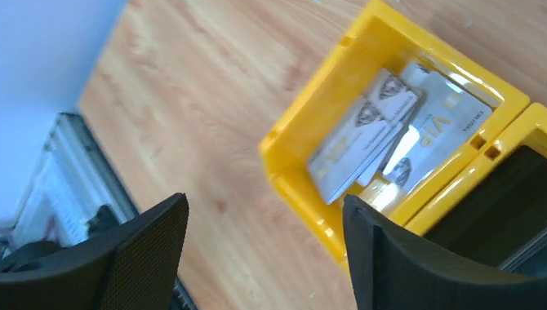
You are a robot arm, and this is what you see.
Quick one: depth of the point at (281, 295)? [centimeters] Roughly is fine. Tell me briefly.
Answer:
36 cm.
Range to the point at (360, 208)? [centimeters] Roughly is fine. Answer in a sentence.
Answer:
It's about 12 cm away.
What's the range from the camera to the point at (508, 200)? [centimeters] Roughly is fine. Answer in a sentence.
Answer:
I'd say 23 cm.
Is it the point at (336, 287) or the point at (54, 115) that's closer to the camera? Answer in a sentence.
Answer:
That's the point at (336, 287).
Which one is farther, camera-wise: the point at (18, 28) or the point at (395, 123)? Answer in a sentence.
Answer:
It would be the point at (18, 28).
